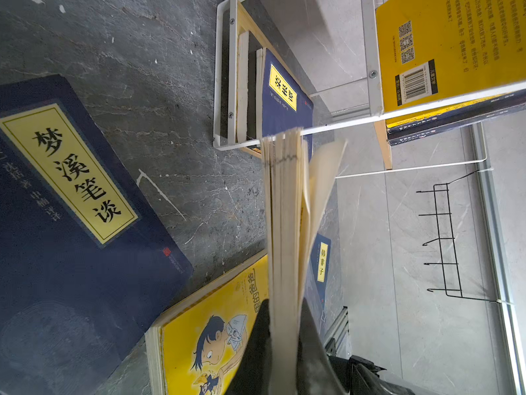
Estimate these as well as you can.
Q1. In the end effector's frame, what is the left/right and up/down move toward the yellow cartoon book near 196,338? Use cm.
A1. Shift 8.9 cm to the left and 14.2 cm down.

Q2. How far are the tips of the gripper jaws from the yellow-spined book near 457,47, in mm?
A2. About 276 mm from the yellow-spined book near 457,47.

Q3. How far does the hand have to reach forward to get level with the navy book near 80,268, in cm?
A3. Still 5.5 cm.

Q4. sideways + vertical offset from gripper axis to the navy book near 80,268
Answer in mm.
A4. The alignment correction needed for the navy book near 80,268 in the gripper's own frame is 142 mm to the left and 29 mm down.

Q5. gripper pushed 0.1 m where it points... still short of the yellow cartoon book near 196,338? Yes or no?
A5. No.

